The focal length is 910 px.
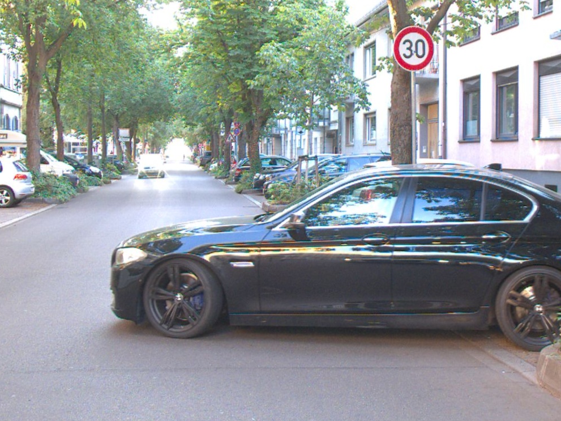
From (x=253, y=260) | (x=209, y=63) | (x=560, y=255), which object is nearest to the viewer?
(x=560, y=255)

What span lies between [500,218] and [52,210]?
69.1 feet

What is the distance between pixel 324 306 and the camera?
300 inches

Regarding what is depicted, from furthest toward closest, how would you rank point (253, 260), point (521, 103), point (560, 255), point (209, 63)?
point (209, 63)
point (521, 103)
point (253, 260)
point (560, 255)

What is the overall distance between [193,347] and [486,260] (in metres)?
2.47

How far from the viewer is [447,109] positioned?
102 feet

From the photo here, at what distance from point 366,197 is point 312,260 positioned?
0.72 meters

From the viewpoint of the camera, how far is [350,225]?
300 inches

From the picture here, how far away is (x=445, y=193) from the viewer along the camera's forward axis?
7.60m

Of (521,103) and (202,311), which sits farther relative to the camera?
(521,103)

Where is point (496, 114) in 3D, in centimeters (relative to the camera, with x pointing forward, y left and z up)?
(2671, -638, 270)

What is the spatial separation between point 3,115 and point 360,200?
5118 cm

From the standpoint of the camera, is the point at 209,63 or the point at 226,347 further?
the point at 209,63

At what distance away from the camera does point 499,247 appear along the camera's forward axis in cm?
746

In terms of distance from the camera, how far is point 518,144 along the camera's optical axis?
24.7 meters

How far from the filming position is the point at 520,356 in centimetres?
719

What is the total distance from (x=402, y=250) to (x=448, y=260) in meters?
0.39

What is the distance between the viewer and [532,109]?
23694 mm

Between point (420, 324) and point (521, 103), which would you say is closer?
point (420, 324)

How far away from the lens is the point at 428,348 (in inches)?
297

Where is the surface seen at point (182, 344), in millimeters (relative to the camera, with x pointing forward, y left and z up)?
(7549, 798, -1040)

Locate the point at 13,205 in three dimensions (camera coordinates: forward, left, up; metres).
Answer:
(29.00, 8.40, 0.15)

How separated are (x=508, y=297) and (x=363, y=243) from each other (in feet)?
4.06
